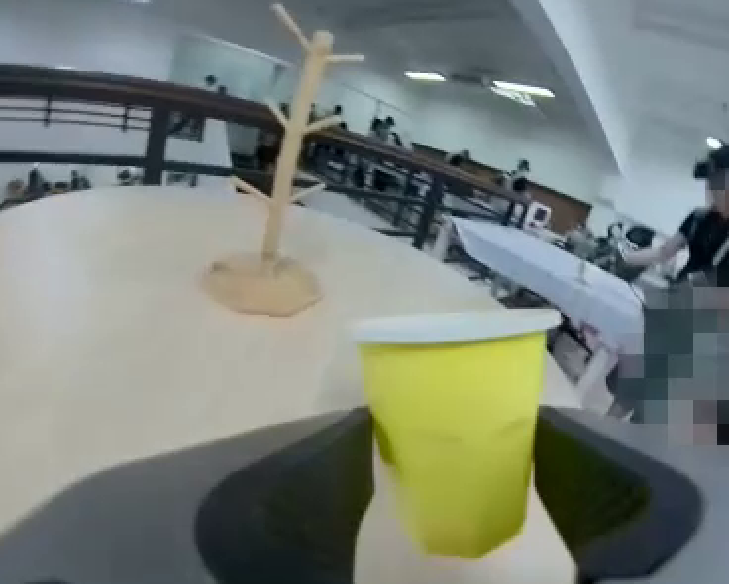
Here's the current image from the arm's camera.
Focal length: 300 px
(1) Determine the distance from the surface at x=688, y=46 to the yellow cup located at x=456, y=422. Tell me briefly.
Solution: Around 14.2 ft.
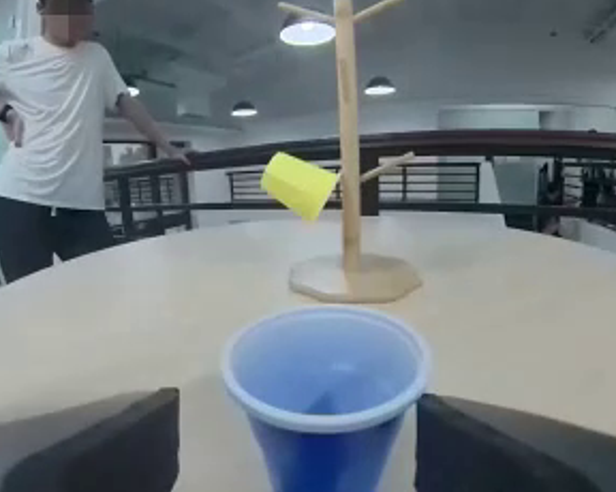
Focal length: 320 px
(2) Determine the distance from the surface at x=240, y=324 to the surface at x=167, y=163. Tell me briefly.
Solution: Around 4.4 ft.
